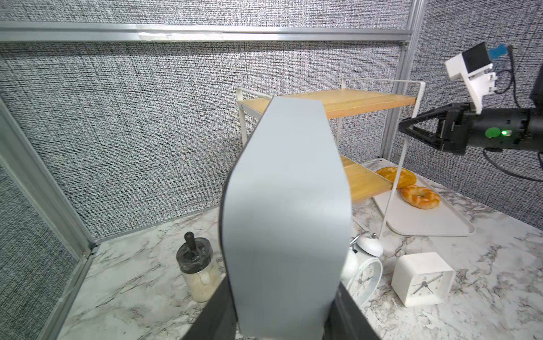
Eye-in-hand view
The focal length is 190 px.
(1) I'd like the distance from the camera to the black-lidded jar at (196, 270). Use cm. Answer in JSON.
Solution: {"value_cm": 34.3}
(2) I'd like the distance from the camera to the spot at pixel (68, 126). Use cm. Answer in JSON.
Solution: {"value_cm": 46.1}
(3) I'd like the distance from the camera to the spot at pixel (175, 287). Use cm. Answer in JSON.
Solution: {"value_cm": 40.7}
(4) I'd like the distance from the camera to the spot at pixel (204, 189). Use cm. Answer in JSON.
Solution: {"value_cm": 65.4}
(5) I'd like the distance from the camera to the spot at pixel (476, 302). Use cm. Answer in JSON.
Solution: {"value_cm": 36.3}
